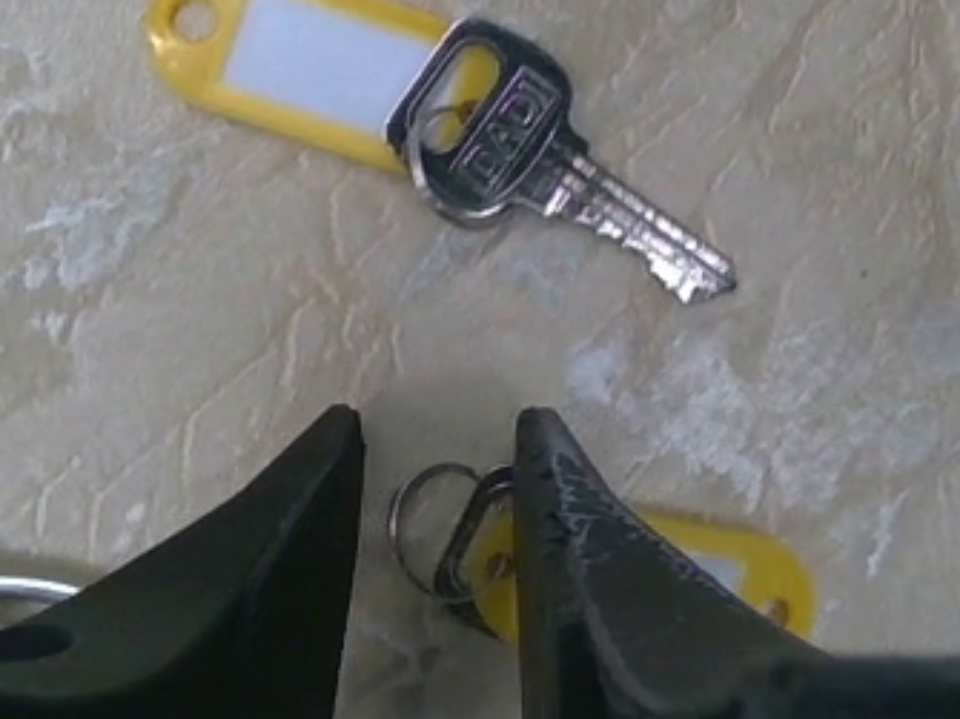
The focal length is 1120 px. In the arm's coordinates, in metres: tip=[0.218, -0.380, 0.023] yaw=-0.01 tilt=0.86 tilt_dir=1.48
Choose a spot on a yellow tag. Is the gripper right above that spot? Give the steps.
Yellow tag: pixel (746, 560)
Spot straight below the gripper: (437, 428)
Gap right in the picture ≈ 0.044 m
Gap up in the picture ≈ -0.020 m
Picture right, in the arm's axes = (cos(yaw), sin(yaw)) = (cos(-0.01), sin(-0.01)) = (1.000, -0.010)
Picture up, in the arm's axes = (-sin(yaw), cos(yaw)) = (0.010, 1.000)
Move = gap right * picture right + gap up * picture up = 0.044 * (1.000, -0.010) + (-0.020) * (0.010, 1.000) = (0.044, -0.020) m
Goal = tip + move = (0.218, -0.380) + (0.044, -0.020) = (0.262, -0.400) m
Distance to move = sqrt(0.044^2 + (-0.020)^2) = 0.048 m
Lined up (within 0.02 m)? 0.048 >= 0.02, so no
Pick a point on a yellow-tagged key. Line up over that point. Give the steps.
Yellow-tagged key: pixel (267, 44)
Spot straight below the gripper: (437, 428)
Gap right in the picture ≈ -0.023 m
Gap up in the picture ≈ 0.052 m
Picture right, in the arm's axes = (cos(yaw), sin(yaw)) = (cos(-0.01), sin(-0.01)) = (1.000, -0.010)
Picture up, in the arm's axes = (-sin(yaw), cos(yaw)) = (0.010, 1.000)
Move = gap right * picture right + gap up * picture up = -0.023 * (1.000, -0.010) + 0.052 * (0.010, 1.000) = (-0.022, 0.052) m
Goal = tip + move = (0.218, -0.380) + (-0.022, 0.052) = (0.196, -0.328) m
Distance to move = sqrt((-0.022)^2 + 0.052^2) = 0.056 m
Lined up to begin with (within 0.02 m)? 0.056 >= 0.02, so no
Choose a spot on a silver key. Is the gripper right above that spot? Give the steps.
Silver key: pixel (517, 153)
Spot straight below the gripper: (437, 428)
Gap right in the picture ≈ 0.011 m
Gap up in the picture ≈ 0.037 m
Picture right, in the arm's axes = (cos(yaw), sin(yaw)) = (cos(-0.01), sin(-0.01)) = (1.000, -0.010)
Picture up, in the arm's axes = (-sin(yaw), cos(yaw)) = (0.010, 1.000)
Move = gap right * picture right + gap up * picture up = 0.011 * (1.000, -0.010) + 0.037 * (0.010, 1.000) = (0.011, 0.037) m
Goal = tip + move = (0.218, -0.380) + (0.011, 0.037) = (0.229, -0.343) m
Distance to move = sqrt(0.011^2 + 0.037^2) = 0.039 m
Lined up (within 0.02 m)? 0.039 >= 0.02, so no
